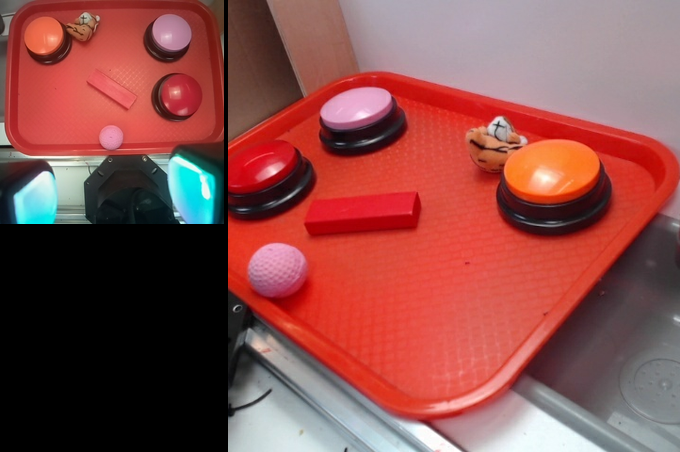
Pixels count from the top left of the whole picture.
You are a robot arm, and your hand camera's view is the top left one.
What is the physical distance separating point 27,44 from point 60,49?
0.058 m

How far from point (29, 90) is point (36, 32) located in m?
0.104

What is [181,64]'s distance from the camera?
293 millimetres

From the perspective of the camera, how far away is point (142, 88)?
11.37 inches

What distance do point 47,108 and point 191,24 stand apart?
33.2cm

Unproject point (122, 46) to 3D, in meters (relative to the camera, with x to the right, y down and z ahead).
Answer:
(0.019, -0.127, 0.295)

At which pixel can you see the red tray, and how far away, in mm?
(57, 126), 282 mm

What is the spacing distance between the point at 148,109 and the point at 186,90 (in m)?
0.073

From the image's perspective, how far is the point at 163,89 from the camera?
25.6cm

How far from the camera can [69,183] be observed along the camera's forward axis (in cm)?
27.8

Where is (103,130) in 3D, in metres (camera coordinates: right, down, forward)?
(-0.016, 0.031, 0.264)

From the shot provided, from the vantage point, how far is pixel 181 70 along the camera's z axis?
0.293 meters

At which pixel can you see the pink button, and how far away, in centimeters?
[171, 31], 26.2 centimeters

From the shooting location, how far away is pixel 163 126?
0.284 meters

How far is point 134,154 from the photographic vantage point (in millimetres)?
269

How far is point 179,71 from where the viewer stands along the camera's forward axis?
0.292 m
